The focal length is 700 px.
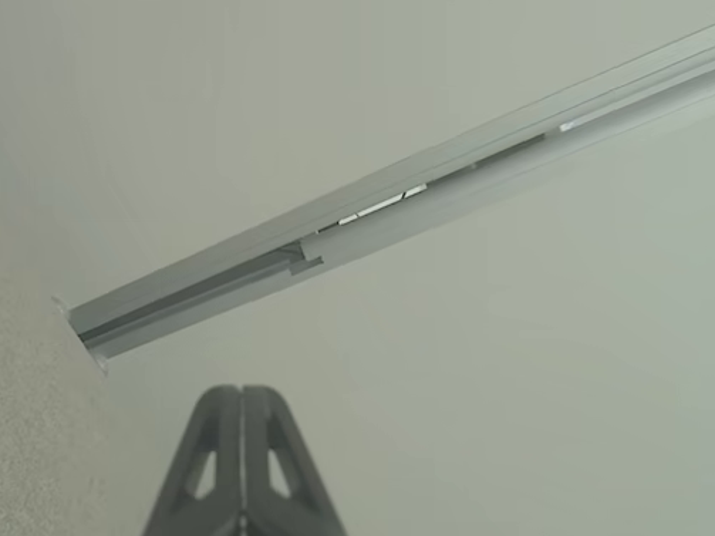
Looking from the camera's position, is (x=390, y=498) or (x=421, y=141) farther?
(x=390, y=498)

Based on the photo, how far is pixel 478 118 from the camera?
2.213 ft

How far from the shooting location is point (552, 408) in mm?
804

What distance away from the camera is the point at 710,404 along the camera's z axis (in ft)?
2.71

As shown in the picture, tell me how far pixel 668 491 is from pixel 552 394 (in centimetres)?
21.3

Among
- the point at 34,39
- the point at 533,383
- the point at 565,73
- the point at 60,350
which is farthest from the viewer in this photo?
the point at 533,383

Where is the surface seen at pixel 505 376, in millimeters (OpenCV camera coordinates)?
(158, 118, 782)

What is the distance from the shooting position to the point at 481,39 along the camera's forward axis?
2.126 ft

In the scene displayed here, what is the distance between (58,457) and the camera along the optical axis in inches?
12.21

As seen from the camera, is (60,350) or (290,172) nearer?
(60,350)

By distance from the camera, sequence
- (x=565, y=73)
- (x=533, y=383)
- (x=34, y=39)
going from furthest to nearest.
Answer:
(x=533, y=383) > (x=565, y=73) > (x=34, y=39)

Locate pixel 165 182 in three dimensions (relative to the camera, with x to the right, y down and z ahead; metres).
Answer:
(-0.180, -0.081, 0.653)

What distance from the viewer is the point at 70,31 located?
59.3 cm

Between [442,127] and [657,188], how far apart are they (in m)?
0.22

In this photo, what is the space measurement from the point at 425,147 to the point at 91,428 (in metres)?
0.42

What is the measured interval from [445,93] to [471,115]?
0.03m

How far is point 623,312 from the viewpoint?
772 mm

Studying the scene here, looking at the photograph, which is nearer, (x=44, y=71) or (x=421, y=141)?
(x=44, y=71)

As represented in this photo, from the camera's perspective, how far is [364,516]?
82.9cm

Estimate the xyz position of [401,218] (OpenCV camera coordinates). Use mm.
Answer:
(41, -47, 707)

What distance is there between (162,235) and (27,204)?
0.13m

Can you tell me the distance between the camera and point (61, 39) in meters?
0.59

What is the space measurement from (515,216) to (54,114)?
0.44 meters
